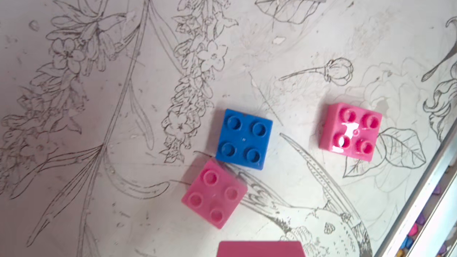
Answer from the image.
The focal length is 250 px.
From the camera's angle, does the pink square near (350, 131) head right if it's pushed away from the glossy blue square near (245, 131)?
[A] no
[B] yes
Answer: [B] yes
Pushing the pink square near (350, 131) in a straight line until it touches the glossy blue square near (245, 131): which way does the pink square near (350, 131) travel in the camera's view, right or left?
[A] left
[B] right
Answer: [A] left
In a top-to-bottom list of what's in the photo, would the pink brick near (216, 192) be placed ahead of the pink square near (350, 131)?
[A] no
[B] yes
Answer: [A] no
